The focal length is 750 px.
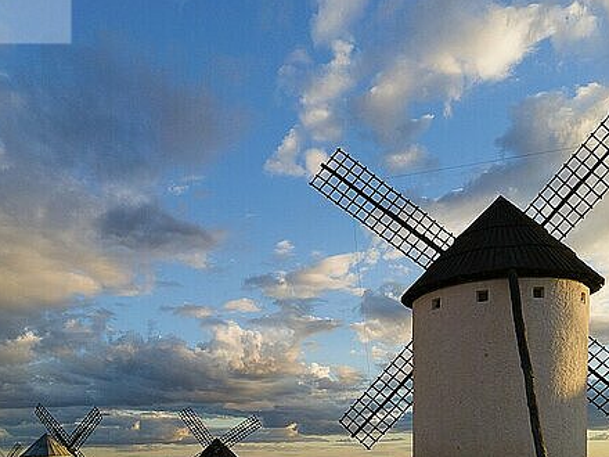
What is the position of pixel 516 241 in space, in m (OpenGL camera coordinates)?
(5.48, -0.35, -19.58)

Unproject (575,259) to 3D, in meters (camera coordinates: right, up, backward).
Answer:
(7.06, -0.82, -19.82)

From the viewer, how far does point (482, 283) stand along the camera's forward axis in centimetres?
1896

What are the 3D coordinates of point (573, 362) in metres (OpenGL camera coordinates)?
(6.78, -3.37, -19.04)

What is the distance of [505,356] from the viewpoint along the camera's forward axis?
60.5ft

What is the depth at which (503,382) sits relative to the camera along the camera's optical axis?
18.3m

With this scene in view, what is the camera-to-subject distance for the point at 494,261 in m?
18.9

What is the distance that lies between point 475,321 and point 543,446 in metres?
3.53

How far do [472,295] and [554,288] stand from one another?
2.02m

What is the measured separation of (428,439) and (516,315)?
4405 millimetres

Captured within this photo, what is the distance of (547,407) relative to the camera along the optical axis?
18411 mm

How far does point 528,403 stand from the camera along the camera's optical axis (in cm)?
1732

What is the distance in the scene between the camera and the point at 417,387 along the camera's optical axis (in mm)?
20503

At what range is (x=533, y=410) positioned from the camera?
16844 mm

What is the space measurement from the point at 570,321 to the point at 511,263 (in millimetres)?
2275

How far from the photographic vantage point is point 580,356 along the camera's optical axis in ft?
63.1

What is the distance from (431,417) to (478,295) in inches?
138

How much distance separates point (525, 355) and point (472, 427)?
2.47 m
